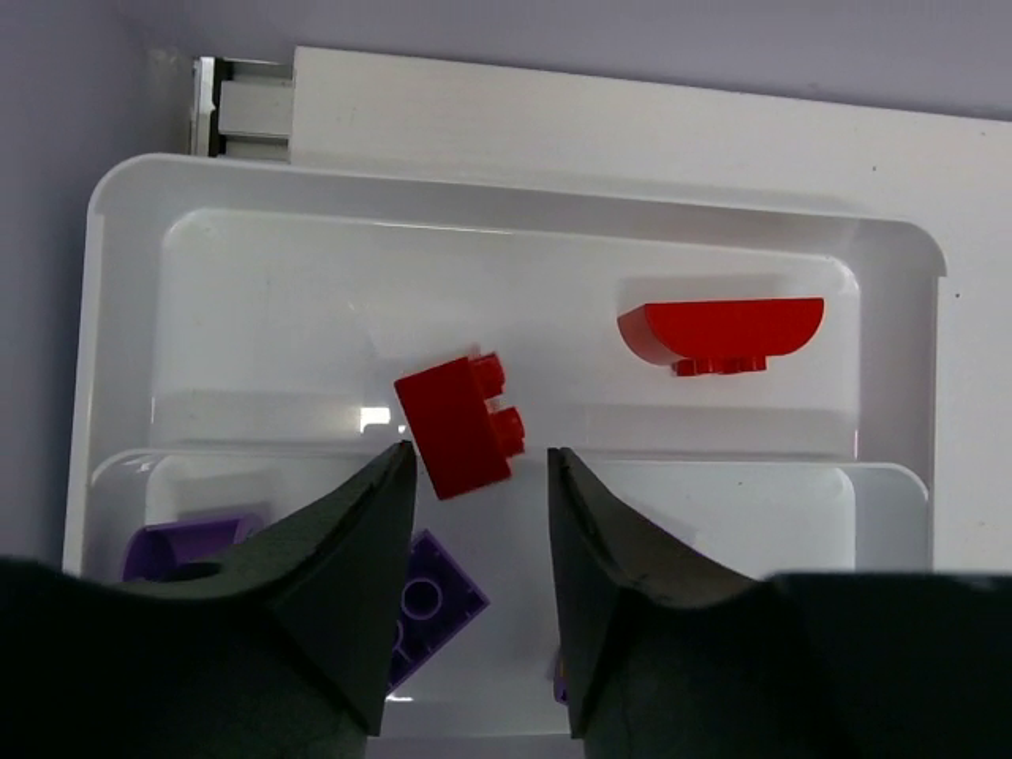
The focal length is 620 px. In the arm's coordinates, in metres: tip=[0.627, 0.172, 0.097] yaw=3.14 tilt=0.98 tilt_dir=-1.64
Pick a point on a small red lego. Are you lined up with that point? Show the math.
Small red lego: at (465, 438)
Going straight down, the gripper lands at: (474, 455)
Gap right in the picture ~ -0.002 m
Gap up in the picture ~ 0.004 m
Picture right, in the arm's axes = (cos(yaw), sin(yaw)) = (cos(3.14), sin(3.14)) = (-1.000, 0.002)
Picture up, in the arm's axes = (-sin(yaw), cos(yaw)) = (-0.002, -1.000)
Move = gap right * picture right + gap up * picture up = -0.002 * (-1.000, 0.002) + 0.004 * (-0.002, -1.000) = (0.002, -0.004) m
Goal = tip + move = (0.627, 0.172) + (0.002, -0.004) = (0.629, 0.168) m
Distance to move = sqrt(0.002**2 + (-0.004)**2) = 0.004 m
Lined up (within 0.02 m)? 0.004 < 0.02, so yes
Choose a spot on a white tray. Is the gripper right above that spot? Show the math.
White tray: at (261, 299)
Going straight down, the gripper lands at: (474, 455)
Gap right in the picture ~ -0.073 m
Gap up in the picture ~ 0.052 m
Picture right, in the arm's axes = (cos(yaw), sin(yaw)) = (cos(3.14), sin(3.14)) = (-1.000, 0.002)
Picture up, in the arm's axes = (-sin(yaw), cos(yaw)) = (-0.002, -1.000)
Move = gap right * picture right + gap up * picture up = -0.073 * (-1.000, 0.002) + 0.052 * (-0.002, -1.000) = (0.073, -0.052) m
Goal = tip + move = (0.627, 0.172) + (0.073, -0.052) = (0.700, 0.120) m
Distance to move = sqrt(0.073**2 + (-0.052)**2) = 0.090 m
Lined up (within 0.02 m)? 0.090 >= 0.02, so no
